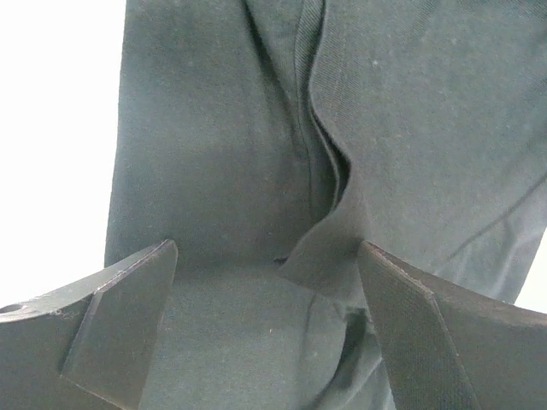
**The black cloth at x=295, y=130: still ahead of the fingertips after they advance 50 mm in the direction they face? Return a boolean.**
False

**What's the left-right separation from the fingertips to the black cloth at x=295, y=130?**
Right by 1.3 cm

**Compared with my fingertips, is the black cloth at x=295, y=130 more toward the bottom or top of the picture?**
Top

